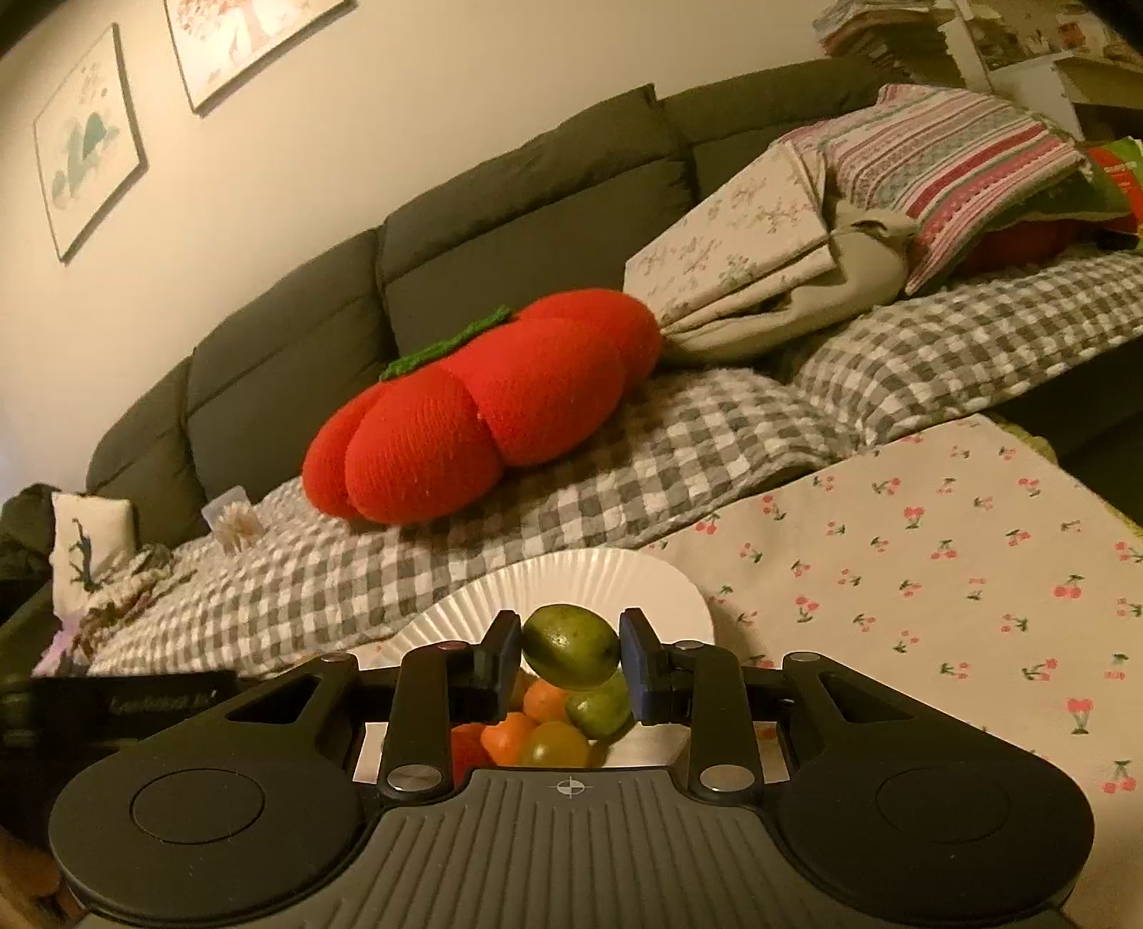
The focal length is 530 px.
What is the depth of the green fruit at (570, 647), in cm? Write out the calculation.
True size ≈ 2.2 cm
Endpoints: (570, 605), (570, 689)
Apparent size = 689 − 605 = 84 px
Distance = focal length × true size / apparent size = 530 × 2.2 / 84 = 13.9 cm
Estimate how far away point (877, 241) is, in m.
0.406
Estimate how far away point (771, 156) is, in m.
0.497
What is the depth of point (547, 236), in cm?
78.9
